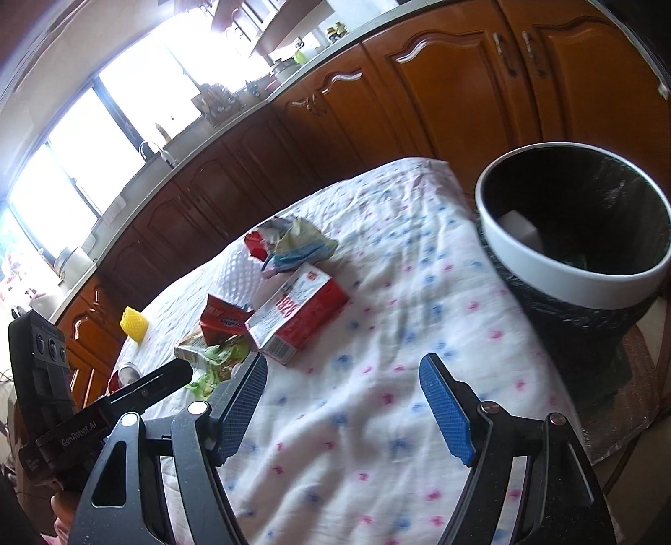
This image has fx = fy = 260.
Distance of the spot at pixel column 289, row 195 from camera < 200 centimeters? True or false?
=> True.
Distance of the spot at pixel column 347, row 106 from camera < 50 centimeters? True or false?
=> False.
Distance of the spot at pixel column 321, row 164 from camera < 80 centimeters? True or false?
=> False.
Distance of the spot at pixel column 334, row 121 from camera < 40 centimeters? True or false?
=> False.
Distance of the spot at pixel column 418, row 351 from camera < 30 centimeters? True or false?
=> True.
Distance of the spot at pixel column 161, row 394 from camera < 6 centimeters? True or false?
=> False.
